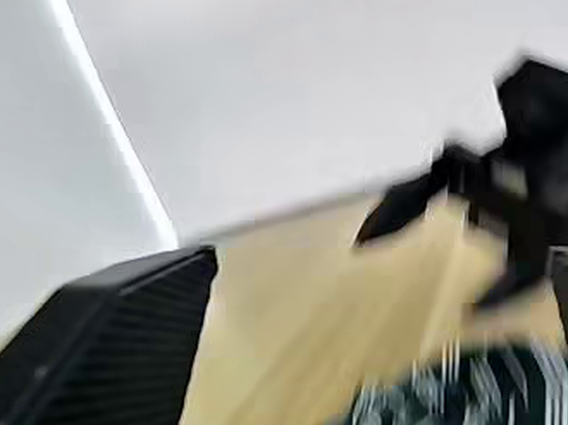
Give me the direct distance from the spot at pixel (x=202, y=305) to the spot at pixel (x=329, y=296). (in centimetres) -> The real-world distance between the spot at pixel (x=202, y=305) and the spot at pixel (x=329, y=296) is approximately 42.4 centimetres.
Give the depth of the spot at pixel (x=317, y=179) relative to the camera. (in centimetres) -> The spot at pixel (x=317, y=179) sits 90.4 centimetres from the camera.
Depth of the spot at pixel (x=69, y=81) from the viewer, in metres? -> The distance between the lens and the spot at pixel (x=69, y=81) is 0.974 metres.
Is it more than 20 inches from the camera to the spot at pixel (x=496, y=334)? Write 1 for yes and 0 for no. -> 0
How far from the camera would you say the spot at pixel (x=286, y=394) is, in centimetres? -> The spot at pixel (x=286, y=394) has a depth from the camera of 36.6 centimetres.
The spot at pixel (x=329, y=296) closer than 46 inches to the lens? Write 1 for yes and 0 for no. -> 1
